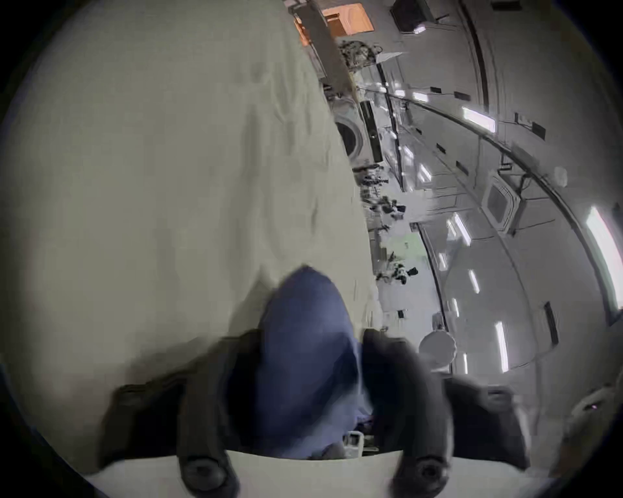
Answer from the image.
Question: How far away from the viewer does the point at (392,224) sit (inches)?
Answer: Estimated at 273.4in.

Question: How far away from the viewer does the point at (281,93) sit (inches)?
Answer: That's 6.6in.

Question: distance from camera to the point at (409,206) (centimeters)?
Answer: It's roughly 640.6cm from the lens.

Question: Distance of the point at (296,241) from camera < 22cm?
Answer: yep

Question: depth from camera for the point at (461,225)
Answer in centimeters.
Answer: Roughly 438.9cm.

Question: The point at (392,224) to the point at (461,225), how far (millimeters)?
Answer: Somewhere around 2884mm.

